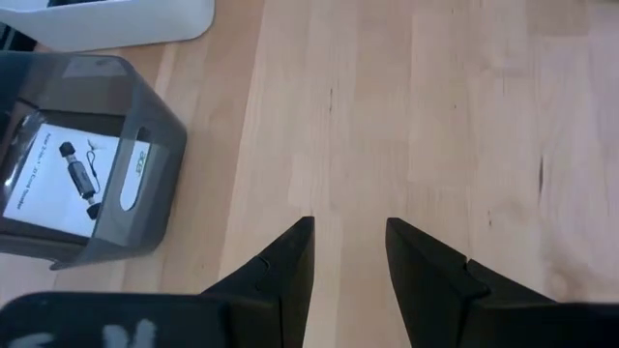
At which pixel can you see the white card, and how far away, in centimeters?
(70, 174), 25.2 centimeters

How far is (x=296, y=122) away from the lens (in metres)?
0.263

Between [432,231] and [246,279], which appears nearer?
[246,279]

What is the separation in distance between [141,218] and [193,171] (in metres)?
0.060

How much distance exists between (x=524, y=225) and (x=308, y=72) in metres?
0.207

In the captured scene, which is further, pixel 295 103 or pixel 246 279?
pixel 295 103

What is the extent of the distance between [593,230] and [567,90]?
109 mm

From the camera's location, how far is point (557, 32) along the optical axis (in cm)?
25.7

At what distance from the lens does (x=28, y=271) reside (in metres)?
0.257

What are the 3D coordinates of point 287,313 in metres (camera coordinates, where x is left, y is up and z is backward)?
(0.005, -0.029, -0.066)

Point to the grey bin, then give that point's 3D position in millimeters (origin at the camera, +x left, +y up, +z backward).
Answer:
[145, 184], at (116, -5, -216)

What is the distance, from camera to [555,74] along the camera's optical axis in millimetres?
248

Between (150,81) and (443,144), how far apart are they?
26.6 cm

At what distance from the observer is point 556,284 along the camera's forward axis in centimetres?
21.0

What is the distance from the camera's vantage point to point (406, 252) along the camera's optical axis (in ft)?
0.273

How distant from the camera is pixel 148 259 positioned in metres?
0.248

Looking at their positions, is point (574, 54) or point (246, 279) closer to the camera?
point (246, 279)

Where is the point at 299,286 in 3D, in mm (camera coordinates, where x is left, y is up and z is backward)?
(3, -27, -77)

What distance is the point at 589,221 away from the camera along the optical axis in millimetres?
218
